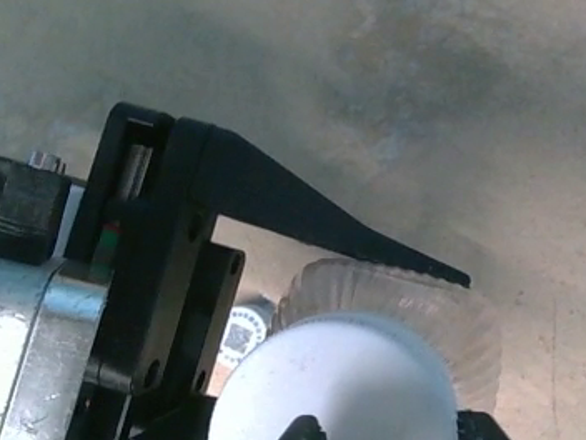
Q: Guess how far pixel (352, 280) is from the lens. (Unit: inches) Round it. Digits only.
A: 7
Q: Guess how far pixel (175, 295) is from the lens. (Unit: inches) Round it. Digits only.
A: 7
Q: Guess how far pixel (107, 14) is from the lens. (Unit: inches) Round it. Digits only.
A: 14
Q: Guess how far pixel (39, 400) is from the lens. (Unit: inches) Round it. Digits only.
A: 4
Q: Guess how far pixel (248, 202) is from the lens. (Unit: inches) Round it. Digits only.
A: 7
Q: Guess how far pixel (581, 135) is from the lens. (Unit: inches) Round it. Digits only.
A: 11
